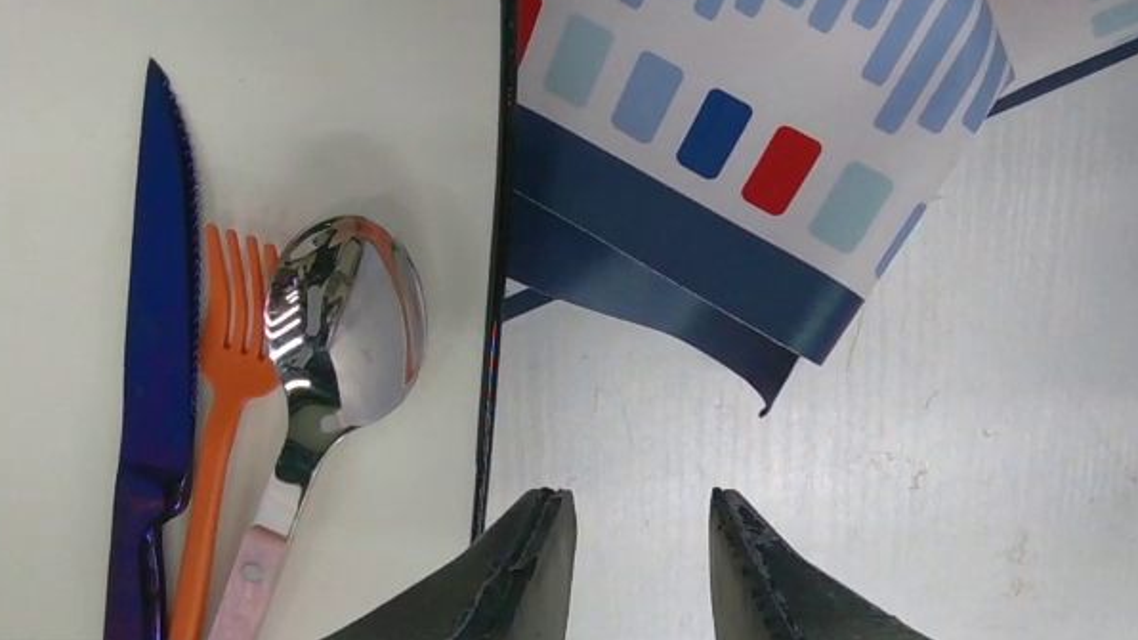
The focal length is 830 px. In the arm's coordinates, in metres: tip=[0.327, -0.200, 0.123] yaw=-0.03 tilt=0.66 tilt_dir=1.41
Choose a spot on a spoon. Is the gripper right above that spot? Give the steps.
Spoon: at (333, 339)
Spot straight below the gripper: (612, 399)
Offset right in the image ≈ -0.071 m
Offset up in the image ≈ 0.022 m
Image right, in the arm's axes = (cos(yaw), sin(yaw)) = (cos(-0.03), sin(-0.03)) = (1.000, -0.030)
Image up, in the arm's axes = (-sin(yaw), cos(yaw)) = (0.030, 1.000)
Move = offset right × image right + offset up × image up = -0.071 × (1.000, -0.030) + 0.022 × (0.030, 1.000) = (-0.070, 0.024) m
New position = tip + move = (0.327, -0.200) + (-0.070, 0.024) = (0.257, -0.176) m
Length of the move = √((-0.070)² + 0.024²) = 0.074 m
Lined up (within 0.02 m)? 0.074 ≥ 0.02, so no
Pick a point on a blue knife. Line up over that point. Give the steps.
Blue knife: at (165, 321)
Spot straight below the gripper: (612, 399)
Offset right in the image ≈ -0.118 m
Offset up in the image ≈ 0.024 m
Image right, in the arm's axes = (cos(yaw), sin(yaw)) = (cos(-0.03), sin(-0.03)) = (1.000, -0.030)
Image up, in the arm's axes = (-sin(yaw), cos(yaw)) = (0.030, 1.000)
Move = offset right × image right + offset up × image up = -0.118 × (1.000, -0.030) + 0.024 × (0.030, 1.000) = (-0.117, 0.028) m
New position = tip + move = (0.327, -0.200) + (-0.117, 0.028) = (0.210, -0.172) m
Length of the move = √((-0.117)² + 0.028²) = 0.120 m
Lined up already (within 0.02 m)? 0.120 ≥ 0.02, so no
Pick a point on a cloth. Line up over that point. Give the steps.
Cloth: at (743, 113)
Spot straight below the gripper: (612, 399)
Offset right in the image ≈ 0.031 m
Offset up in the image ≈ 0.075 m
Image right, in the arm's axes = (cos(yaw), sin(yaw)) = (cos(-0.03), sin(-0.03)) = (1.000, -0.030)
Image up, in the arm's axes = (-sin(yaw), cos(yaw)) = (0.030, 1.000)
Move = offset right × image right + offset up × image up = 0.031 × (1.000, -0.030) + 0.075 × (0.030, 1.000) = (0.033, 0.074) m
New position = tip + move = (0.327, -0.200) + (0.033, 0.074) = (0.360, -0.126) m
Length of the move = √(0.033² + 0.074²) = 0.081 m
Lined up already (within 0.02 m)? 0.081 ≥ 0.02, so no
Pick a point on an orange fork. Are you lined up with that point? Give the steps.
Orange fork: at (216, 417)
Spot straight below the gripper: (612, 399)
Offset right in the image ≈ -0.106 m
Offset up in the image ≈ 0.000 m
Image right, in the arm's axes = (cos(yaw), sin(yaw)) = (cos(-0.03), sin(-0.03)) = (1.000, -0.030)
Image up, in the arm's axes = (-sin(yaw), cos(yaw)) = (0.030, 1.000)
Move = offset right × image right + offset up × image up = -0.106 × (1.000, -0.030) + 0.000 × (0.030, 1.000) = (-0.106, 0.003) m
New position = tip + move = (0.327, -0.200) + (-0.106, 0.003) = (0.221, -0.197) m
Length of the move = √((-0.106)² + 0.003²) = 0.106 m
Lined up (within 0.02 m)? 0.106 ≥ 0.02, so no
